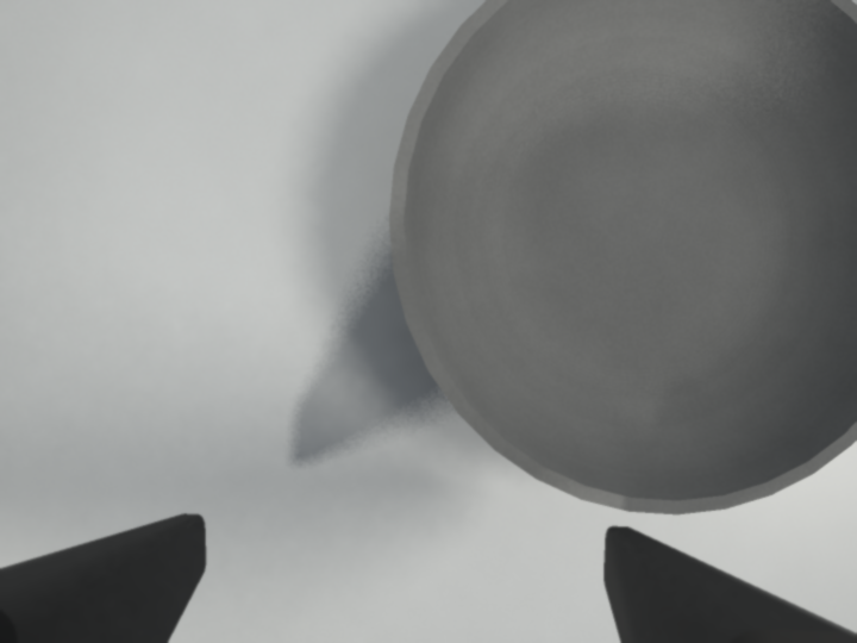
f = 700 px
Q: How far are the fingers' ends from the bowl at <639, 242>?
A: Around 9 centimeters to the bowl at <639, 242>.
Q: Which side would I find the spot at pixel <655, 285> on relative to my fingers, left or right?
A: Going by the photo, right.
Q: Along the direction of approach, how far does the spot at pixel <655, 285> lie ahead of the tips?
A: It's 4 centimeters.
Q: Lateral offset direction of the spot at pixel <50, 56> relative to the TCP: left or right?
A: Left for the spot at pixel <50, 56>.
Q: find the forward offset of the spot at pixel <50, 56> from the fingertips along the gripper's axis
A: Close to 3 centimeters.
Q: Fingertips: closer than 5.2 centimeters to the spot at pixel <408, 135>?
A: Nope
